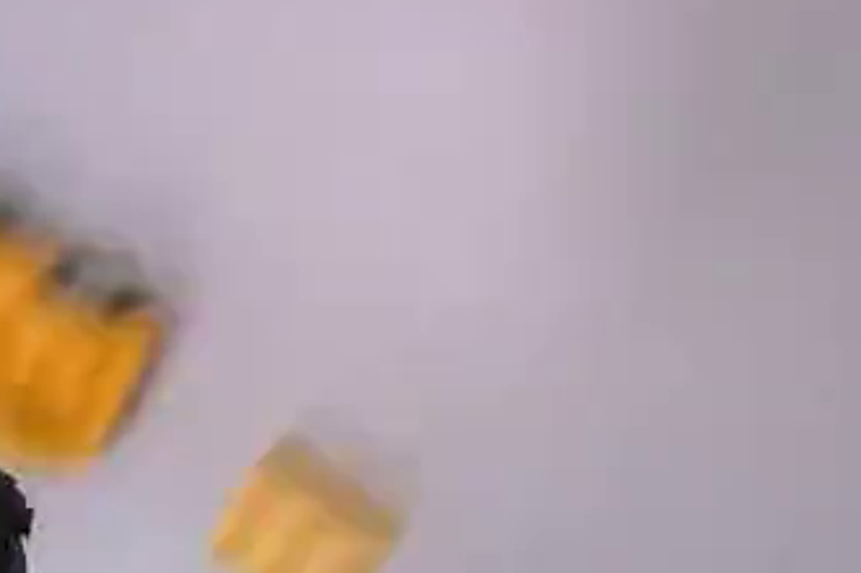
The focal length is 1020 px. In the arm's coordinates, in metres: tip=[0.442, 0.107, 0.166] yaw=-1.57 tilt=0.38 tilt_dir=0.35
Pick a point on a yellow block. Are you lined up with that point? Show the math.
Yellow block: at (304, 535)
Spot straight below the gripper: (608, 200)
Offset right in the picture ≈ -0.094 m
Offset up in the picture ≈ -0.107 m
Picture right, in the arm's axes = (cos(yaw), sin(yaw)) = (cos(-1.57), sin(-1.57)) = (0.001, -1.000)
Picture up, in the arm's axes = (-sin(yaw), cos(yaw)) = (1.000, 0.001)
Move = offset right × picture right + offset up × picture up = -0.094 × (0.001, -1.000) + (-0.107) × (1.000, 0.001) = (-0.107, 0.094) m
Goal = tip + move = (0.442, 0.107) + (-0.107, 0.094) = (0.335, 0.201) m
Distance to move = √((-0.107)² + 0.094²) = 0.142 m
Lined up (within 0.02 m)? 0.142 ≥ 0.02, so no
